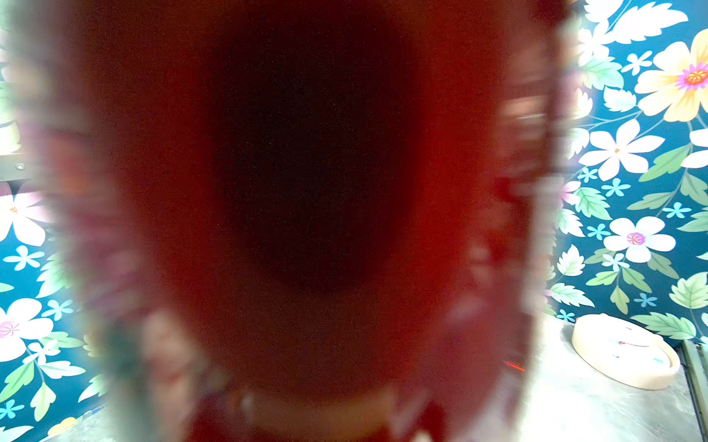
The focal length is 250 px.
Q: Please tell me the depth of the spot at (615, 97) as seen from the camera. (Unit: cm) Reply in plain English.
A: From the viewpoint of this photo, the spot at (615, 97) is 42.0 cm away.
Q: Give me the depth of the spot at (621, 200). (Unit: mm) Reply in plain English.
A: Looking through the camera, the spot at (621, 200) is about 451 mm away.
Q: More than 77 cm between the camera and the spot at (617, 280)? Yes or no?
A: no
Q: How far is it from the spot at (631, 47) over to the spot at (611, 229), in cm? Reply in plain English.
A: The distance from the spot at (631, 47) to the spot at (611, 229) is 28.9 cm.
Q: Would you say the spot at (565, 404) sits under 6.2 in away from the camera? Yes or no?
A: no
